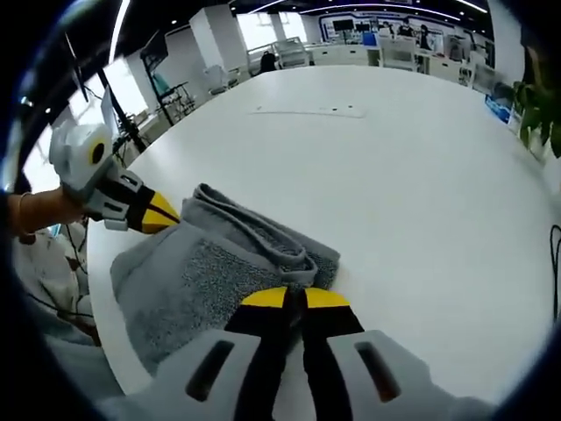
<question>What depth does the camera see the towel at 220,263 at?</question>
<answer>around 0.127 metres</answer>
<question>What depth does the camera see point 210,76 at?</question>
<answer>around 2.551 metres</answer>
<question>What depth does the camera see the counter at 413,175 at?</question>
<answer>around 0.177 metres</answer>
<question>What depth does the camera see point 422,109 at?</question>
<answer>around 0.276 metres</answer>
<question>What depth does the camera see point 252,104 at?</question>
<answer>around 0.467 metres</answer>
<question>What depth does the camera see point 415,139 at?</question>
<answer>around 0.217 metres</answer>
